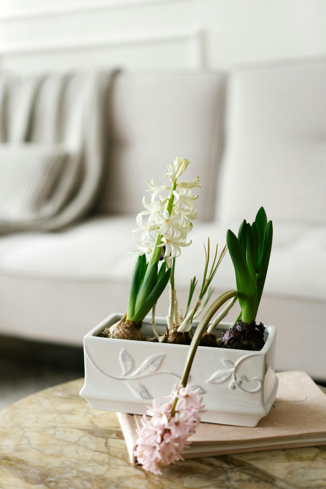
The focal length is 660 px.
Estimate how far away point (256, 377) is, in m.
0.85
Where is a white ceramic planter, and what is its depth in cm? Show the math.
Location: (163, 366)
Edges: (86, 365), (276, 384)
Size in the image = √((276 - 86)² + (384 - 365)²) = 191 px
Physical size ≈ 25.5 cm
Depth = focal length × physical size / size in the image = 660 × 25.5 / 191 = 88.1 cm
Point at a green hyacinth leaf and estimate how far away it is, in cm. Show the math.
Location: (264, 261)
Edges: (255, 313), (270, 220)
Size in the image = √((270 - 255)² + (313 - 220)²) = 94 px
Physical size ≈ 12.7 cm
Depth = focal length × physical size / size in the image = 660 × 12.7 / 94 = 89.2 cm
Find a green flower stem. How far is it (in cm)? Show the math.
Location: (199, 335)
Edges: (171, 415), (228, 290)
Size in the image = √((228 - 171)² + (415 - 290)²) = 137 px
Physical size ≈ 17.1 cm
Depth = focal length × physical size / size in the image = 660 × 17.1 / 137 = 82.4 cm
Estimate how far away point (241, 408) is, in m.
0.86
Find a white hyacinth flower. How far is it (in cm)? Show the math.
Location: (165, 218)
Edges: (136, 260), (187, 160)
Size in the image = √((187 - 136)² + (260 - 160)²) = 112 px
Physical size ≈ 14.8 cm
Depth = focal length × physical size / size in the image = 660 × 14.8 / 112 = 87.2 cm
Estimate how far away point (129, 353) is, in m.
0.89
